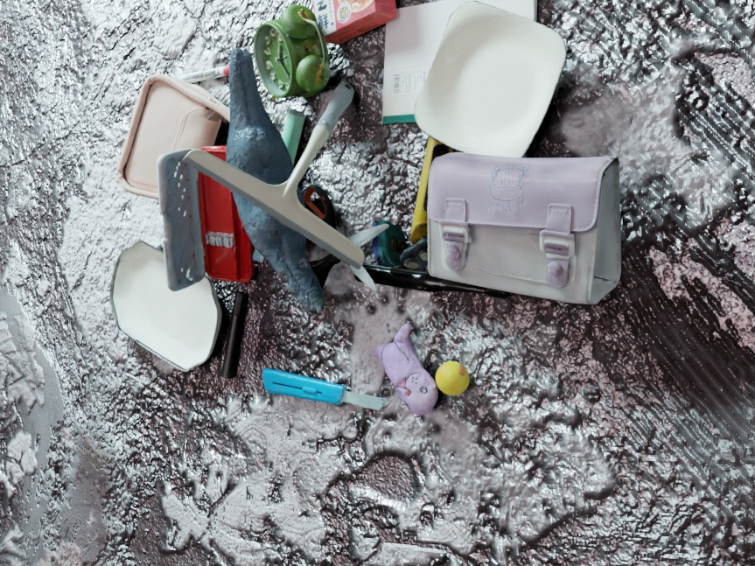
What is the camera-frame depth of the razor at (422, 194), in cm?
96.9
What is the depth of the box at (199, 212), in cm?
113.7
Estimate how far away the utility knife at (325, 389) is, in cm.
109.4
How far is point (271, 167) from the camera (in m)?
1.017
